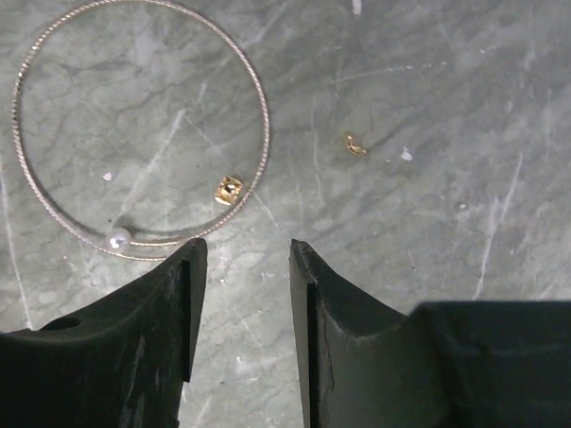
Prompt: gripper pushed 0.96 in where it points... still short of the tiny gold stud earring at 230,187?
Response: Yep

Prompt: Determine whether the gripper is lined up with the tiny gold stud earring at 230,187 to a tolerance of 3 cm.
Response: Yep

